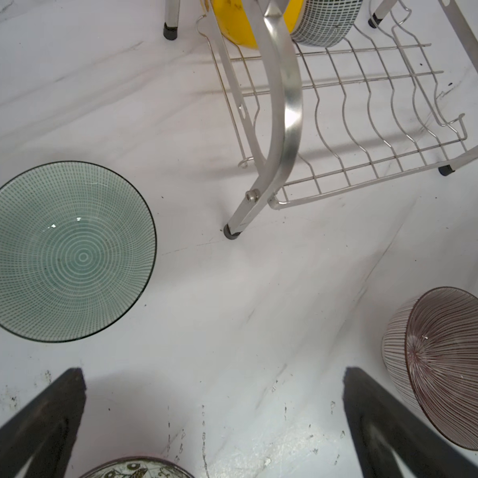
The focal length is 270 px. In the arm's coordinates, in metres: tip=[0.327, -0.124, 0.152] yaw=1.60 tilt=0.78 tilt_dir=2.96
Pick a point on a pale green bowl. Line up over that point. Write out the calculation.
Pale green bowl: pixel (61, 252)
Going straight down, the gripper lands at: (177, 347)
Error right in the picture ~ -0.096 m
Error up in the picture ~ 0.071 m
Picture right, in the arm's axes = (cos(yaw), sin(yaw)) = (cos(1.60), sin(1.60)) = (-0.029, 1.000)
Picture up, in the arm's axes = (-sin(yaw), cos(yaw)) = (-1.000, -0.029)
Move = error right * picture right + error up * picture up = -0.096 * (-0.029, 1.000) + 0.071 * (-1.000, -0.029) = (-0.068, -0.098) m
New position = tip + move = (0.327, -0.124) + (-0.068, -0.098) = (0.259, -0.222) m
Distance to move = sqrt((-0.068)**2 + (-0.098)**2) = 0.119 m
Lined up before moving (within 0.02 m)? 0.119 >= 0.02, so no
